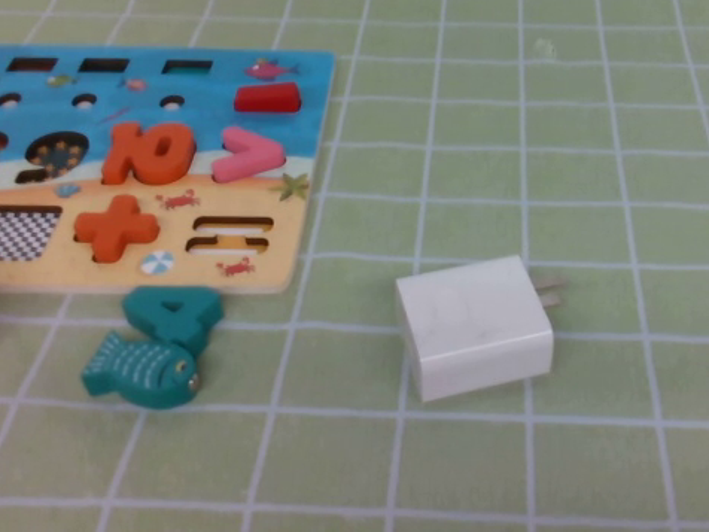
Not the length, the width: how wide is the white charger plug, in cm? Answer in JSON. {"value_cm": 5.4}
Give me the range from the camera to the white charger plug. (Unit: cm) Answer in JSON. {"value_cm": 34.1}
